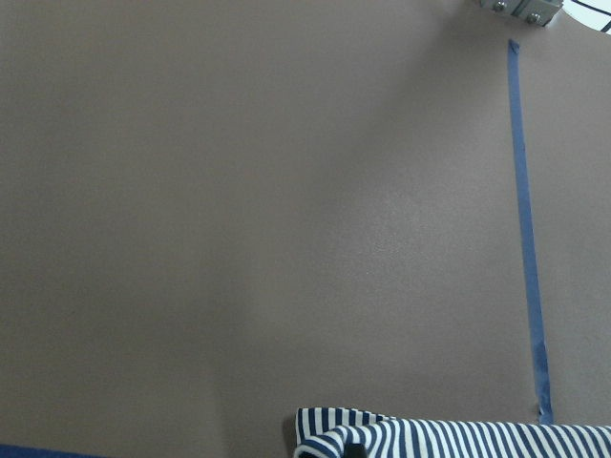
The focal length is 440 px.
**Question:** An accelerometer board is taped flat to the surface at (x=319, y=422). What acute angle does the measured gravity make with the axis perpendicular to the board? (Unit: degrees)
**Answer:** 7

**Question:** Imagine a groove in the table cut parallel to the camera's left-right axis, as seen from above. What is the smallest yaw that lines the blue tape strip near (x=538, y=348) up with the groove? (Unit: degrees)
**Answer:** 83

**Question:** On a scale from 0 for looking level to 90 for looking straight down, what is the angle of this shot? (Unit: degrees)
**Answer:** 64

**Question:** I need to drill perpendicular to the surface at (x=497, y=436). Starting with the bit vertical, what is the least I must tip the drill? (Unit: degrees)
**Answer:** 33

